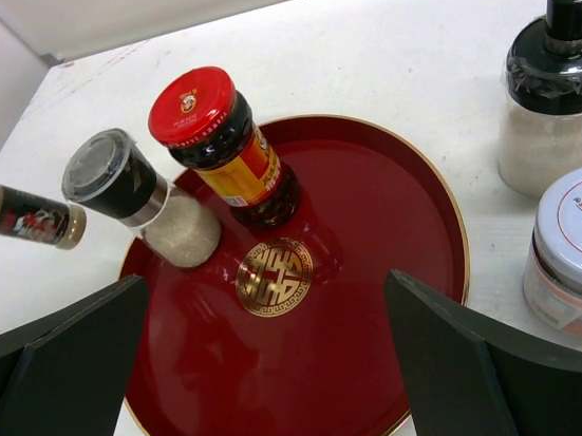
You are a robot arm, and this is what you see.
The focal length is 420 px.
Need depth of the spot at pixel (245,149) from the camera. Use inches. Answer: 11.5 in.
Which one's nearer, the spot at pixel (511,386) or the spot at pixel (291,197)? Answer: The spot at pixel (511,386).
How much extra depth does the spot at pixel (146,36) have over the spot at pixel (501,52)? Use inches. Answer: 13.2 in.
